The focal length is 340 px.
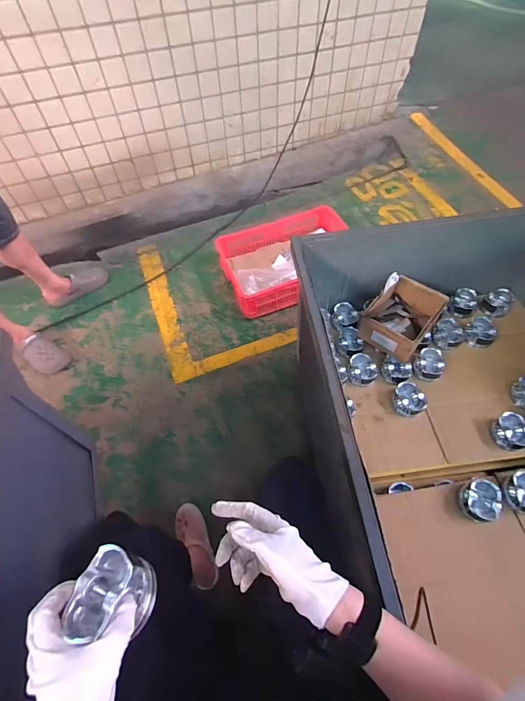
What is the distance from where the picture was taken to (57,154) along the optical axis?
1686 mm

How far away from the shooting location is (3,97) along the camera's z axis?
143.6 cm

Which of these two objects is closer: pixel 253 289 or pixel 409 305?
pixel 409 305

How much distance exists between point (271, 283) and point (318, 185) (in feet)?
2.430

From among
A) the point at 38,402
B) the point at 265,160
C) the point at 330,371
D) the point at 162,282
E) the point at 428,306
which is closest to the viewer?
the point at 330,371

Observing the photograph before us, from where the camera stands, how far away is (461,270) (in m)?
0.976

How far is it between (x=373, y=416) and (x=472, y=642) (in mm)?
459

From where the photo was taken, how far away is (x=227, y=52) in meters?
1.495

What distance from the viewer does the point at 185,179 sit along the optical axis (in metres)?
1.973

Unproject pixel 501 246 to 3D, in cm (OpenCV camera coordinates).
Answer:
(62.4, -27.2, 89.2)

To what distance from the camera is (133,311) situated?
160.0 cm

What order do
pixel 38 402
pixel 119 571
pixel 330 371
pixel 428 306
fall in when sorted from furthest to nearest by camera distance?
pixel 428 306
pixel 38 402
pixel 330 371
pixel 119 571

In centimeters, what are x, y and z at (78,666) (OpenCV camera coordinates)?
(-16.2, 27.8, 30.0)

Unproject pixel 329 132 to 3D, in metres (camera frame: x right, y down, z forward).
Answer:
(0.394, -1.287, 2.024)

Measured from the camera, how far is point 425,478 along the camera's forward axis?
80.8 centimetres

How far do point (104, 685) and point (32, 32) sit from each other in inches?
77.94

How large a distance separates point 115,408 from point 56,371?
354mm

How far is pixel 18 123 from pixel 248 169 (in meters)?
1.115

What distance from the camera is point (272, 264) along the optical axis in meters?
1.680

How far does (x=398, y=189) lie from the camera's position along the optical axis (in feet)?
6.088

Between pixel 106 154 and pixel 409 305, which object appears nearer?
pixel 409 305

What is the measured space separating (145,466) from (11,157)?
1.586 m

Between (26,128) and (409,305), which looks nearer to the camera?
(409,305)
